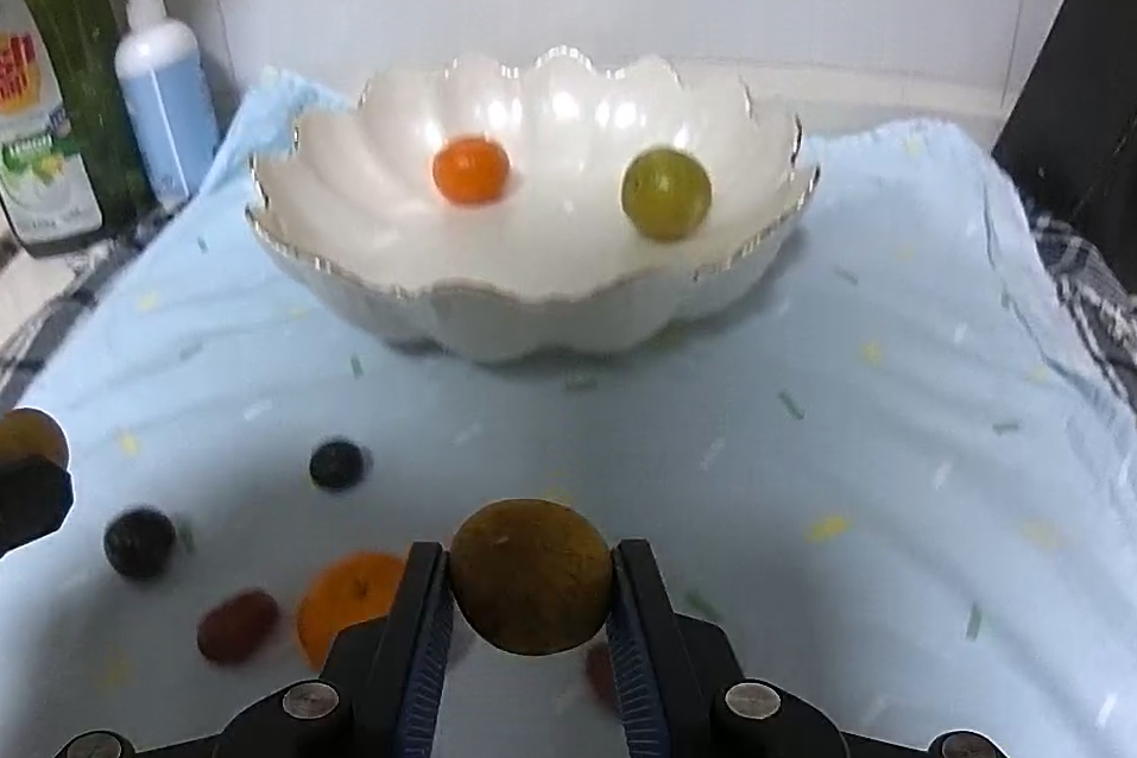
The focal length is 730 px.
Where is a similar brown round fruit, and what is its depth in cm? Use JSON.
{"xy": [528, 562], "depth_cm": 10.8}
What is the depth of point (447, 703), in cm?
20.6
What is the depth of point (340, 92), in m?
0.492
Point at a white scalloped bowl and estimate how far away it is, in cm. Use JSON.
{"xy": [548, 267], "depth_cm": 37.4}
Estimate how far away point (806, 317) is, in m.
0.338
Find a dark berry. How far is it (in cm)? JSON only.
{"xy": [138, 541], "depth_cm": 23.5}
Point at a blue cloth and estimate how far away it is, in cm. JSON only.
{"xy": [884, 471], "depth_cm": 26.2}
